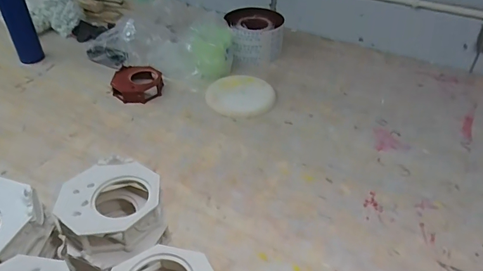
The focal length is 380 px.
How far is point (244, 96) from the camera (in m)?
0.897
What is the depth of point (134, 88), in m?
0.904
